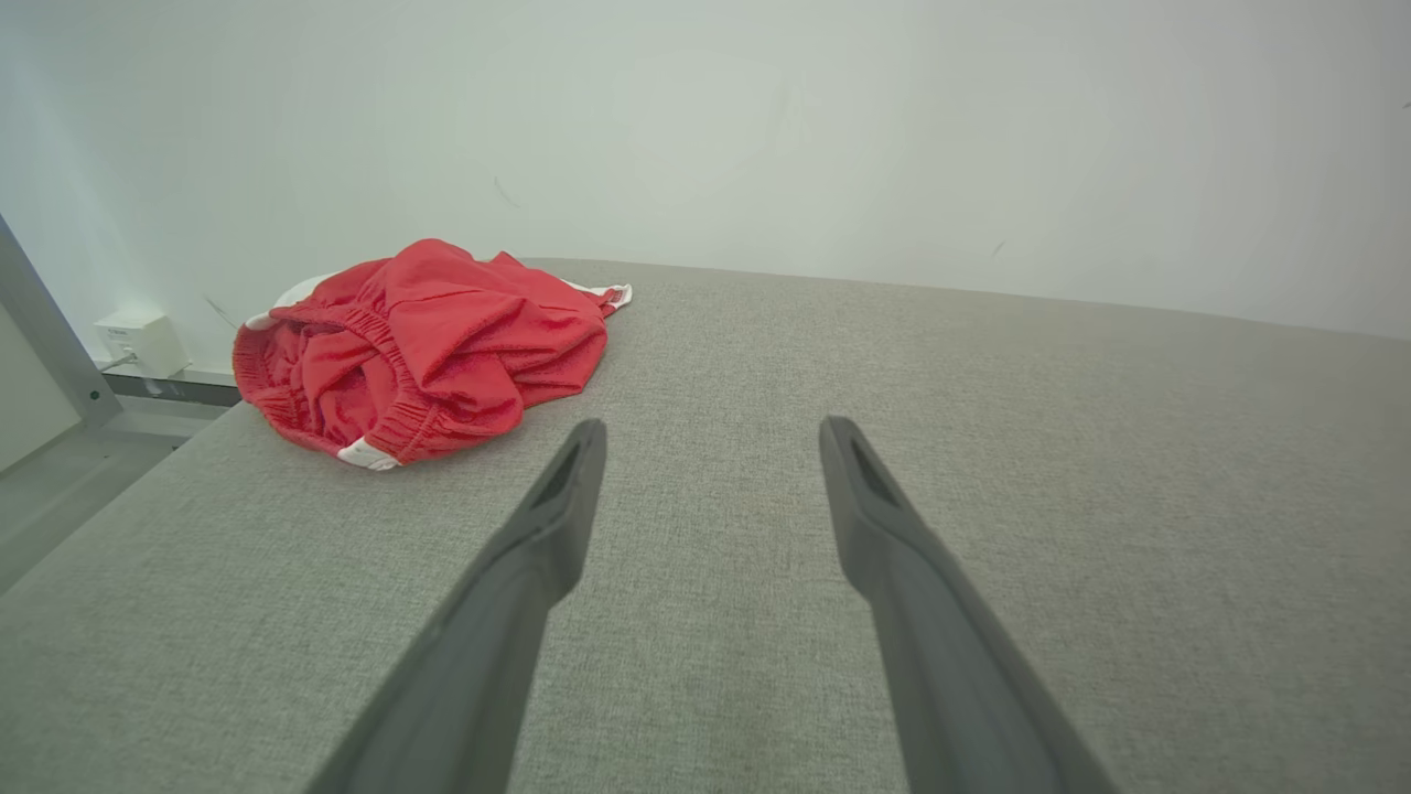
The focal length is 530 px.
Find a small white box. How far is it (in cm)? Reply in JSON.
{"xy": [139, 334], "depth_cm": 69.3}
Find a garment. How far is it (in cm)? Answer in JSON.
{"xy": [399, 360], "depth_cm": 26.5}
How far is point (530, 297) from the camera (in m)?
0.315
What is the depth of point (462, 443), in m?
0.237
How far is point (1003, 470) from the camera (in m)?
0.248
